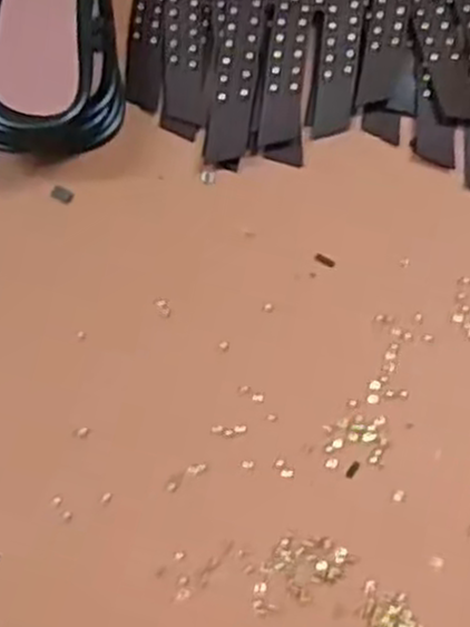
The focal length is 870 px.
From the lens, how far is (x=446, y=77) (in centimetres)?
43.8

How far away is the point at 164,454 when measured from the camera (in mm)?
396

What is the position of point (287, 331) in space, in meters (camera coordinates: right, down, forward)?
(0.025, 0.008, 0.412)

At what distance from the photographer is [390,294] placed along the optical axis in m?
0.415

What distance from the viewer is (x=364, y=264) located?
0.420m

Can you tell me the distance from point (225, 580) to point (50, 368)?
128mm

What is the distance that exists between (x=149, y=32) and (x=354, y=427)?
22.5 cm

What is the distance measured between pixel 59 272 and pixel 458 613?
24.1 cm

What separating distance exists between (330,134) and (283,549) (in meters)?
0.205

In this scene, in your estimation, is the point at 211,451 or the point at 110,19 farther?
the point at 110,19

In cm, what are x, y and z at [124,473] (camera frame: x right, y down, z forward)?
(-5.0, 7.3, 39.4)

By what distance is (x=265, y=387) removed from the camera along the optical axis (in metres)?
0.402

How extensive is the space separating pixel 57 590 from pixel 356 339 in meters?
0.177

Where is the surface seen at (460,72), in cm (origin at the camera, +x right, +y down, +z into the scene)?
(11.5, -12.2, 43.8)

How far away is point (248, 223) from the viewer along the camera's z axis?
0.427 meters

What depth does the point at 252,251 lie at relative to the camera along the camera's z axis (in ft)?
1.386

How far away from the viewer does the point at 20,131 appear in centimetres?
39.6

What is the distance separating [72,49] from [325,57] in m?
0.127

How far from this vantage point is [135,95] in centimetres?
44.4

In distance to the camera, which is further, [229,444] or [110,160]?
[110,160]

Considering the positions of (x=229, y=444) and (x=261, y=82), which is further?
(x=261, y=82)
